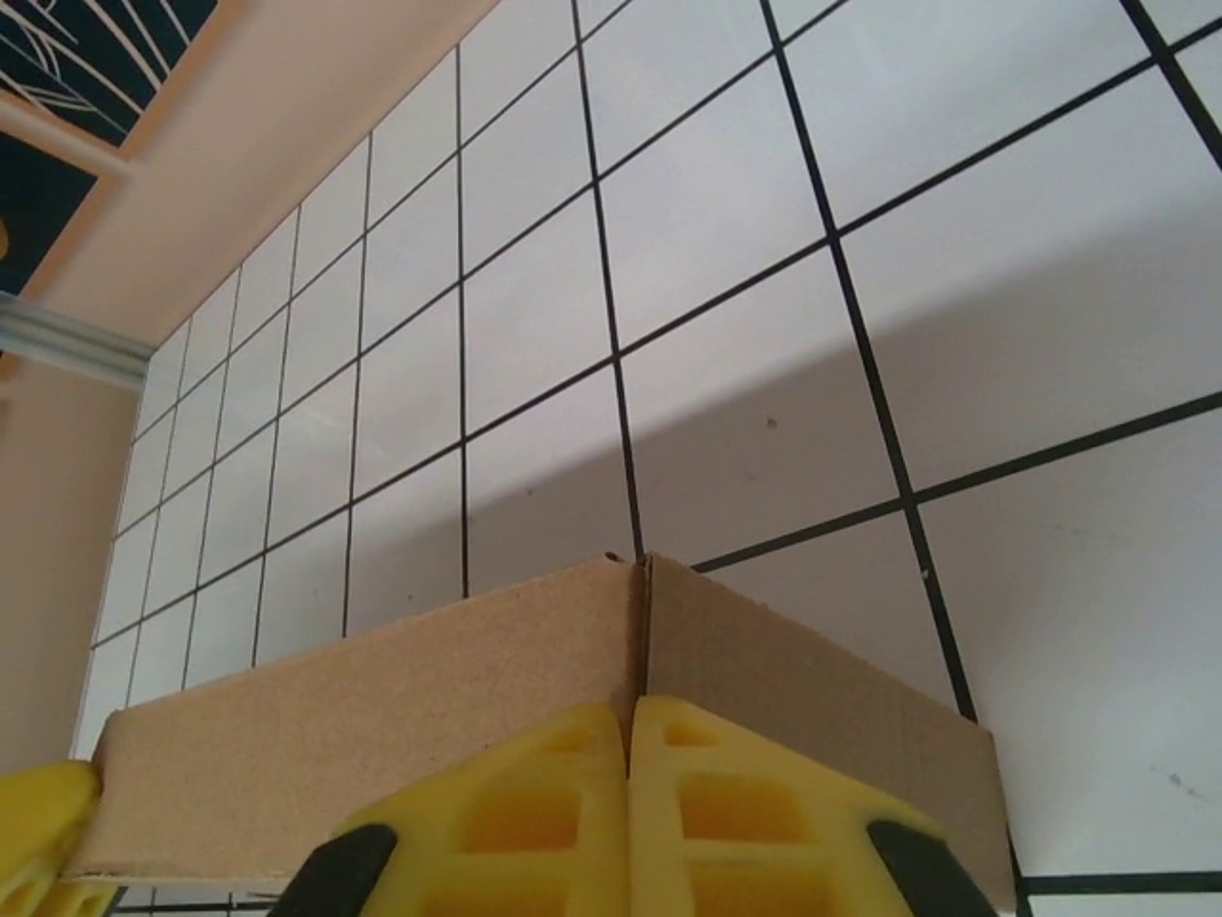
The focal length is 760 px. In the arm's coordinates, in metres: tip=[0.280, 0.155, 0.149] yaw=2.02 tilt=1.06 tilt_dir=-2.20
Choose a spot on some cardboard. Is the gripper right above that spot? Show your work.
Cardboard: pixel (231, 774)
Where the gripper would land: (881, 761)
Offset right in the picture ≈ -0.105 m
Offset up in the picture ≈ -0.001 m
Picture right, in the arm's axes = (cos(yaw), sin(yaw)) = (cos(2.02), sin(2.02)) = (-0.434, 0.901)
Picture up, in the arm's axes = (-sin(yaw), cos(yaw)) = (-0.901, -0.434)
Move = offset right · picture right + offset up · picture up = -0.105 · (-0.434, 0.901) + (-0.001) · (-0.901, -0.434) = (0.046, -0.094) m
New position = tip + move = (0.280, 0.155) + (0.046, -0.094) = (0.326, 0.061) m
Length of the move = √(0.046² + (-0.094)²) = 0.105 m
Lined up (within 0.02 m)? 0.105 ≥ 0.02, so no
